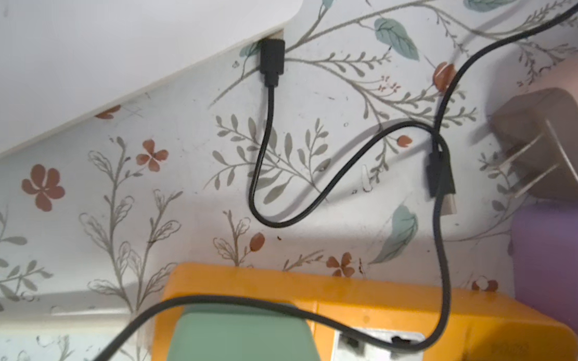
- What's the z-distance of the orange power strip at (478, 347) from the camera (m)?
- Around 0.129 m.
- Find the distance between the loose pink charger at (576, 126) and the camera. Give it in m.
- Close to 0.135 m.
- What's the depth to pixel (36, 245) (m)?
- About 0.127 m.
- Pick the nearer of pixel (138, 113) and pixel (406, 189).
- Pixel (138, 113) sits closer.
